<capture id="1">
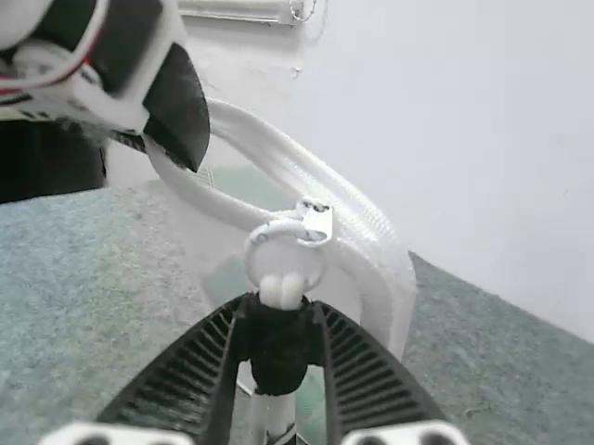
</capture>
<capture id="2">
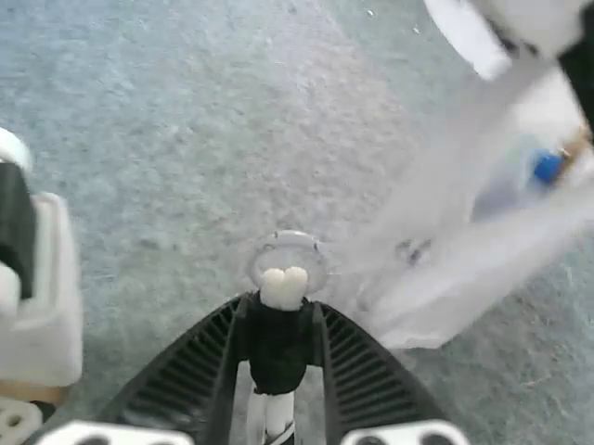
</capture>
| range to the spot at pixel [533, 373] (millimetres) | 280 |
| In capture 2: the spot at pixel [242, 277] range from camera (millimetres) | 258 |
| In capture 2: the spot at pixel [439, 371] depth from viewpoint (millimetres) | 260 |
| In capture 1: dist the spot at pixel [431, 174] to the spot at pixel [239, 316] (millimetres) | 406 |
